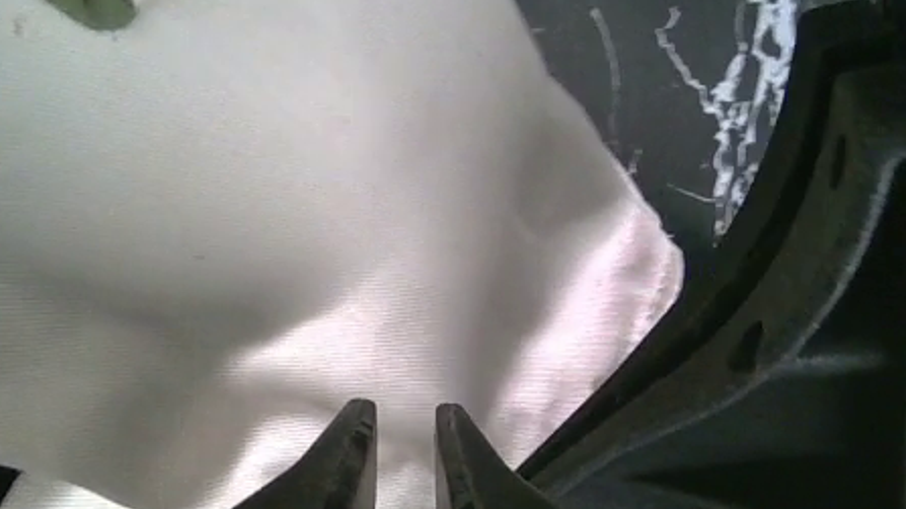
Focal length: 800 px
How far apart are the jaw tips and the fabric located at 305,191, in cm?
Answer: approx. 5.2 cm
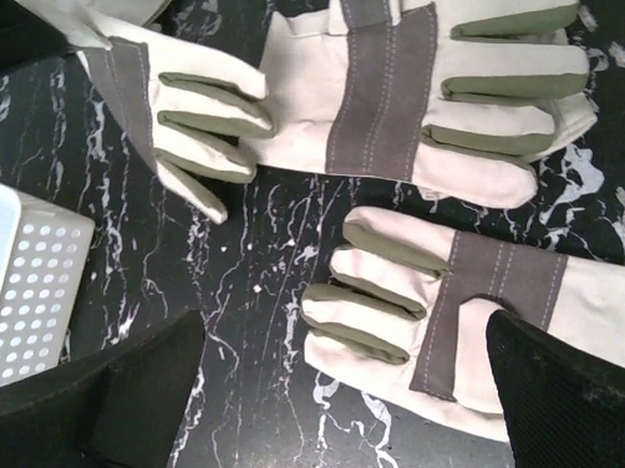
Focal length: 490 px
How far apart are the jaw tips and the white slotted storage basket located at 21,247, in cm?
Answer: approx. 38.6 cm
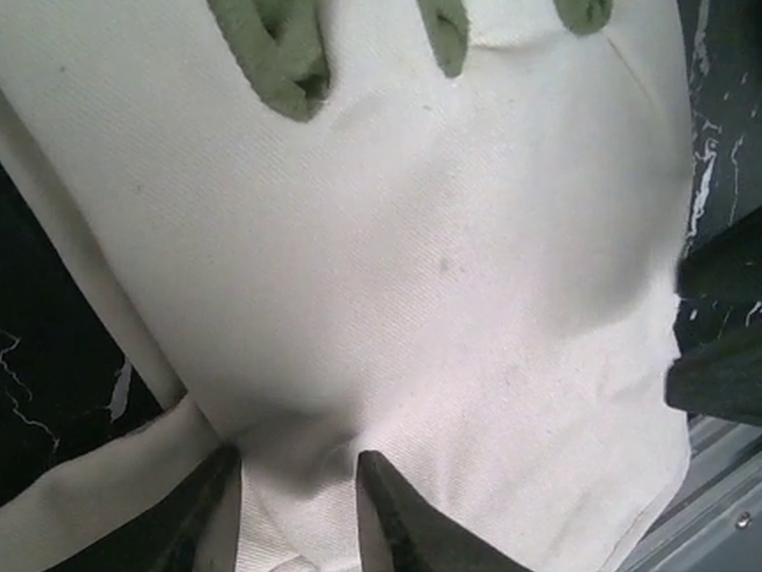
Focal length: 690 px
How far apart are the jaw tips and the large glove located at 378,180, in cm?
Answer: approx. 6.1 cm
